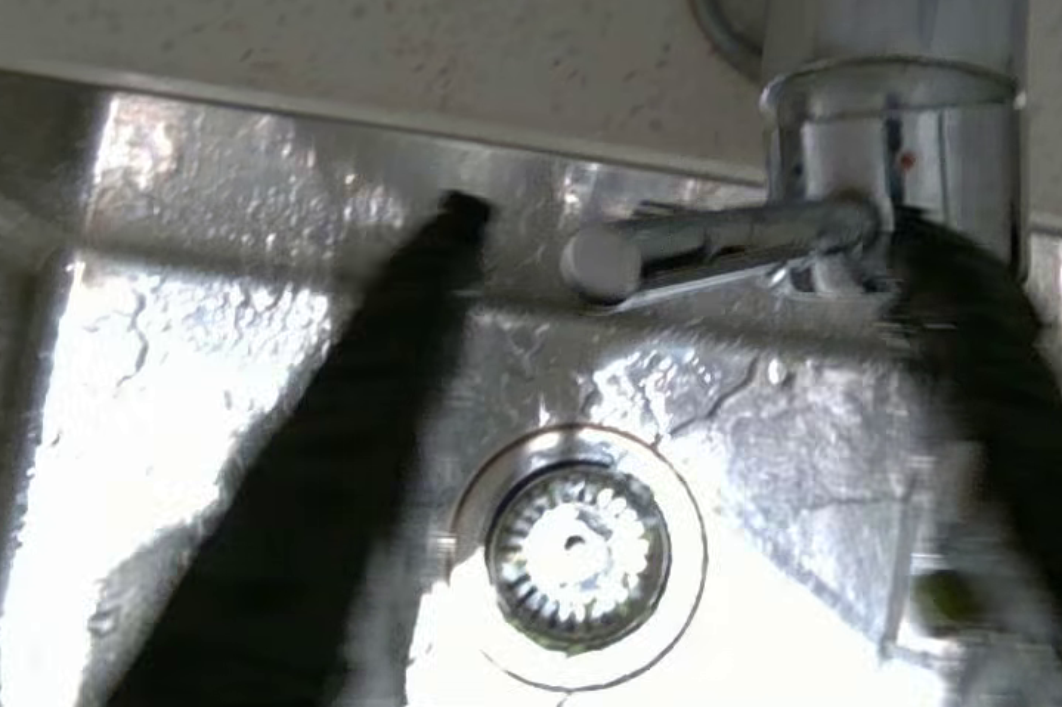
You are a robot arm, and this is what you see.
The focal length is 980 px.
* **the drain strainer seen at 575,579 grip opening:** 107 millimetres.
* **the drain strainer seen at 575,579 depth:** 416 millimetres.
